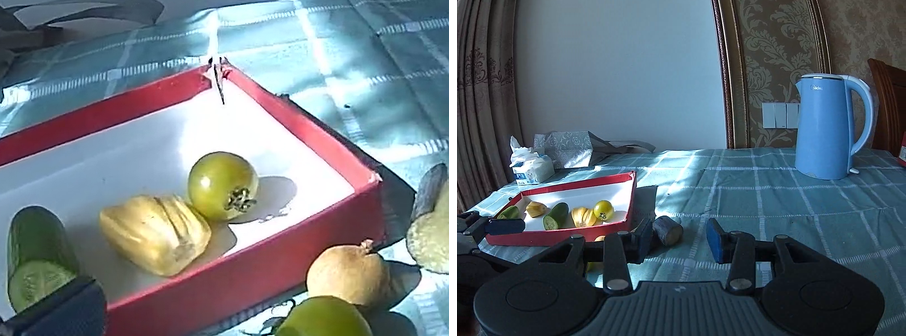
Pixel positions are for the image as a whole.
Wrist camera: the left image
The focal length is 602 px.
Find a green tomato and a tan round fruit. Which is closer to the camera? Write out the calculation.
Green tomato: pixel (222, 185), depth: about 28.2 cm
Tan round fruit: pixel (348, 274), depth: about 22.2 cm
Comparison: 22.2 < 28.2
Answer: tan round fruit
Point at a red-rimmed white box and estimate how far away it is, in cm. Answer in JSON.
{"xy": [242, 269], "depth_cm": 22.8}
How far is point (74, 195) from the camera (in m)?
0.332
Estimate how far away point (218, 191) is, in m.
0.281
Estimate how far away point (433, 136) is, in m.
0.349
